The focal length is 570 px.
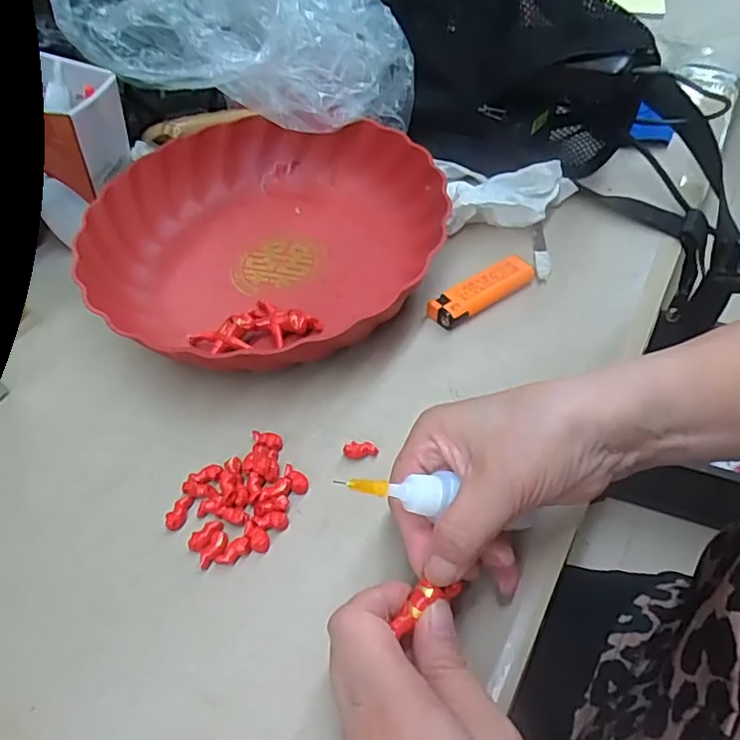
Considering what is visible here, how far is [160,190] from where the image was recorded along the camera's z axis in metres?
0.45

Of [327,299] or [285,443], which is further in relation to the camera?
[327,299]

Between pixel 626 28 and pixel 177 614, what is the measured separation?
48.7cm

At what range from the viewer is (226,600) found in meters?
0.27

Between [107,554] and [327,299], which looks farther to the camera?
[327,299]

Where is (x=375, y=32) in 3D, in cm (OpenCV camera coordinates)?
(0.4, -27.0, 45.4)

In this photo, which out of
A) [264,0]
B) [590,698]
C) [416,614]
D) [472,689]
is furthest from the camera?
[264,0]

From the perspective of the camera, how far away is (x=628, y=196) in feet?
1.49

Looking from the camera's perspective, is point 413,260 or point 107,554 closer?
point 107,554

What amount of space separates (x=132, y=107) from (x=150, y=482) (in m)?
0.38

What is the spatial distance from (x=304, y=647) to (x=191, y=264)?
0.29 m

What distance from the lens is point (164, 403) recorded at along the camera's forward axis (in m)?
0.34

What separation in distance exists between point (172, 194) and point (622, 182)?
36.6 cm

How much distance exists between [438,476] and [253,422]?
0.417 feet

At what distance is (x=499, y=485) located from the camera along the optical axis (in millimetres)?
228

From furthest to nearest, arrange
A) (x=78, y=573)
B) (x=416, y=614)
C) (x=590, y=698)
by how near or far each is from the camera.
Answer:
1. (x=590, y=698)
2. (x=78, y=573)
3. (x=416, y=614)

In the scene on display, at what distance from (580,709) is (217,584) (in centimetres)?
23.9

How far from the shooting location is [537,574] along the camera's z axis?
27.7 centimetres

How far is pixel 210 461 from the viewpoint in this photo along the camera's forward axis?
1.037ft

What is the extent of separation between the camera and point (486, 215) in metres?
0.44

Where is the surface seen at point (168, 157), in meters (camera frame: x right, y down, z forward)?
(-0.160, -0.168, 0.450)

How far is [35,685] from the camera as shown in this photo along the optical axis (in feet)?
0.82

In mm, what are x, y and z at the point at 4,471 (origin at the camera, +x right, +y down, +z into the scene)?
(-209, 58, 325)
